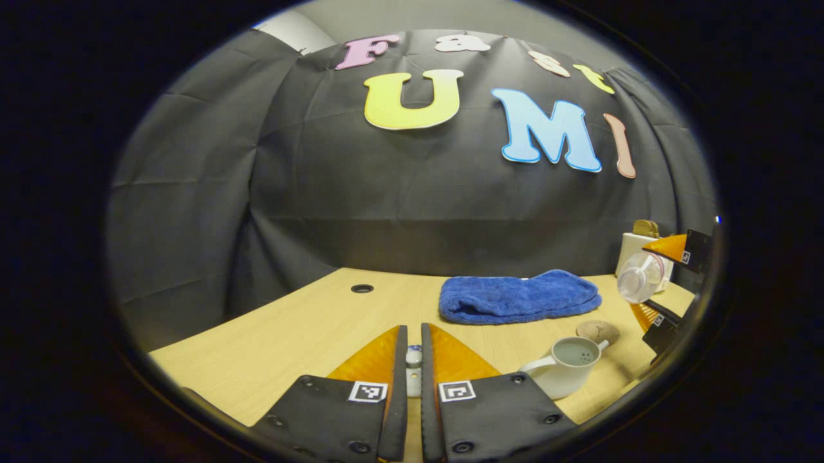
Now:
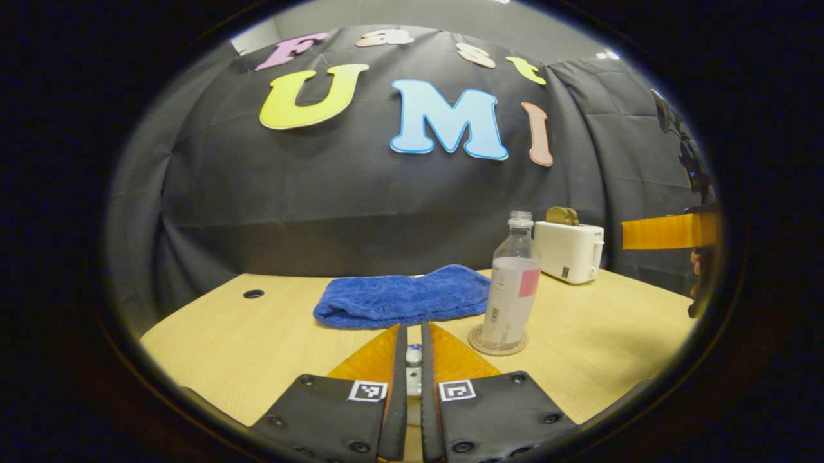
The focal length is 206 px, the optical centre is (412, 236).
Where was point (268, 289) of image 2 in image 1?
[378, 284]
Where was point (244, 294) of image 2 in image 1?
[352, 288]
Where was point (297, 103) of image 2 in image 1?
[403, 105]
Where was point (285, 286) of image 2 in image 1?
[396, 282]
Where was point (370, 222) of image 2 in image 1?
[484, 225]
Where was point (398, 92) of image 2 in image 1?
[498, 101]
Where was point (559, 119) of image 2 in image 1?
[634, 131]
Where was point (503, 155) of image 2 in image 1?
[598, 168]
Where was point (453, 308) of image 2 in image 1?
[563, 307]
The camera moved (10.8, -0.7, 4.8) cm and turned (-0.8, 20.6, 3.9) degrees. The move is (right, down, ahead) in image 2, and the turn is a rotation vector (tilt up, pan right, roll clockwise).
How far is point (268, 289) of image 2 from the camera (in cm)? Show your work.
Match in image 1: (378, 284)
Lens distortion: too large to triangulate
Depth ≈ 43.6 cm
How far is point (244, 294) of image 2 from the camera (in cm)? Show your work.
Match in image 1: (352, 288)
Lens distortion: too large to triangulate
Depth ≈ 37.4 cm
